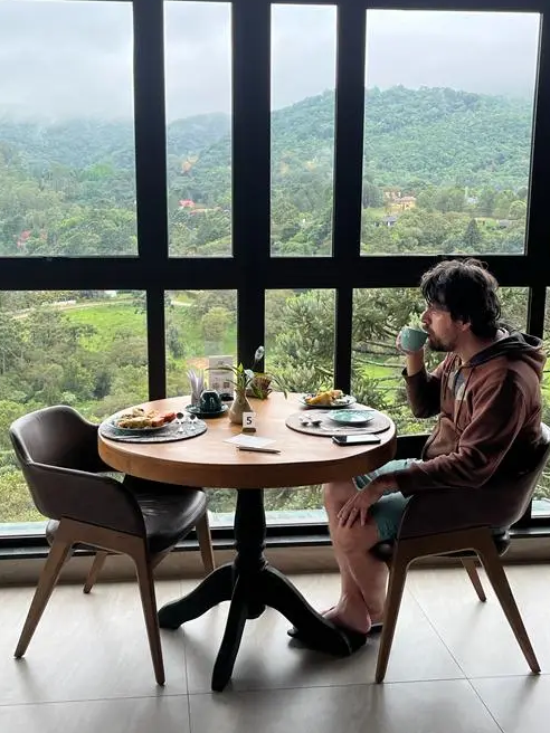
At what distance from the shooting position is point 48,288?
301 centimetres

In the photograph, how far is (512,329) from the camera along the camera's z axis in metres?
2.57

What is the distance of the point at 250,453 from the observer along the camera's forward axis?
223cm

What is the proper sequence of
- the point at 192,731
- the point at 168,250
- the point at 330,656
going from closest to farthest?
1. the point at 192,731
2. the point at 330,656
3. the point at 168,250

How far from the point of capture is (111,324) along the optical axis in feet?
10.1

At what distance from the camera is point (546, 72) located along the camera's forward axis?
3.16 meters

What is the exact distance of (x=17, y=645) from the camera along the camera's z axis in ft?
8.54

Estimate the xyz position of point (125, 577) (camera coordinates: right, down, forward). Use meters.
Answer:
(-0.60, 0.85, 3.14)

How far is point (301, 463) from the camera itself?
2.14 m

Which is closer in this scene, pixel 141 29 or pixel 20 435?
pixel 20 435

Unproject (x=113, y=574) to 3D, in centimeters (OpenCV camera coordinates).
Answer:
(-65, 84, 313)

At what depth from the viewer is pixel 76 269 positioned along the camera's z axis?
9.91 feet

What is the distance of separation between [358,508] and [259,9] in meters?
1.89

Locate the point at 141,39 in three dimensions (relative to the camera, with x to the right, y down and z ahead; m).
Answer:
(-0.50, -1.23, 2.95)

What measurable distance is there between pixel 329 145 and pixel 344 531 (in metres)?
1.52

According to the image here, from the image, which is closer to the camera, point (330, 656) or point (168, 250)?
point (330, 656)

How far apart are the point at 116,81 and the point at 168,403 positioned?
124 cm

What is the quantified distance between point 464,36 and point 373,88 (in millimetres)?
415

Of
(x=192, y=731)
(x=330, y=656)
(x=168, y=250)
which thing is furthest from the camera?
(x=168, y=250)

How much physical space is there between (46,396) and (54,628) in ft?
2.89

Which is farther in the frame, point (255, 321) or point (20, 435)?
point (255, 321)

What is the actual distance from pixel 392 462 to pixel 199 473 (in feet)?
2.99

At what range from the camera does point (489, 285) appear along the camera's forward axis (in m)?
2.48
